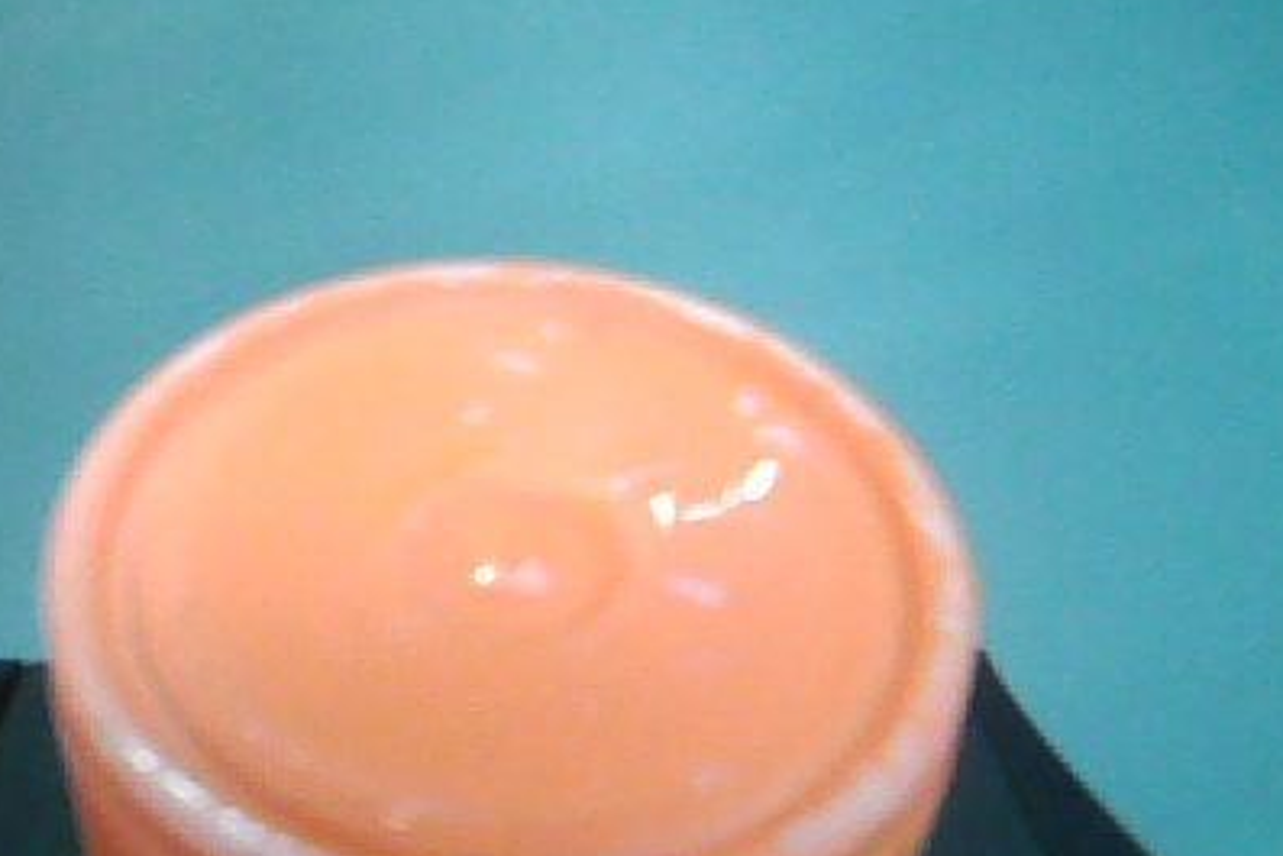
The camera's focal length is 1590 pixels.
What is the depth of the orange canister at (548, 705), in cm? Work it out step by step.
Physical size: about 5.4 cm
Edge pixels: (56, 705), (964, 705)
Apparent size = 964 - 56 = 908 px
Distance = focal length * physical size / apparent size = 1590 * 5.4 / 908 = 9.5 cm
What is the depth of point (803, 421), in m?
0.108
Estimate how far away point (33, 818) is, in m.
0.111
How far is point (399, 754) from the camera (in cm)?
8.9
